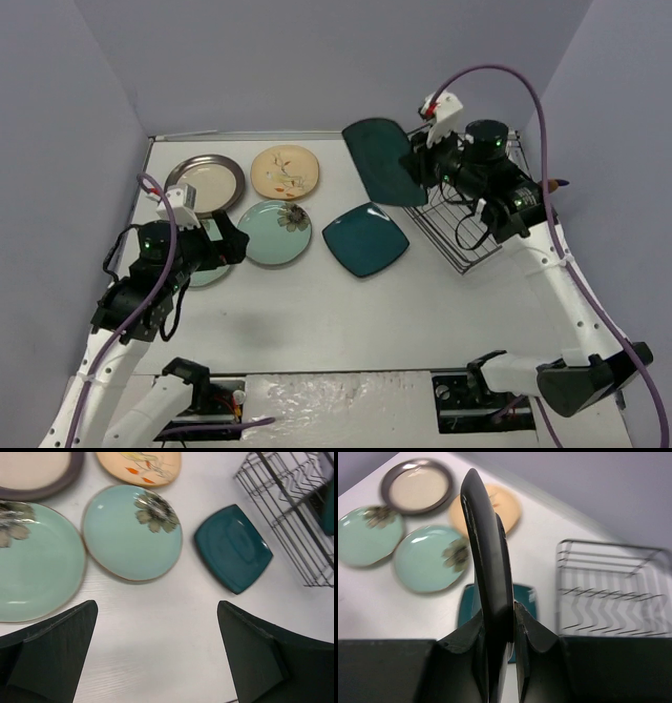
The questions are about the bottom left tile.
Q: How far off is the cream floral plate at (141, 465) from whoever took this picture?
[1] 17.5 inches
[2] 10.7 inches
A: 1
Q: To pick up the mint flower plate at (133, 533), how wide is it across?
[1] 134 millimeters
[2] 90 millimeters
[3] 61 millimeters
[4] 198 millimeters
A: 4
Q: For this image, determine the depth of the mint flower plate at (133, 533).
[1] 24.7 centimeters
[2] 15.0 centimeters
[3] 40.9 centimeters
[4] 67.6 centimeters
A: 3
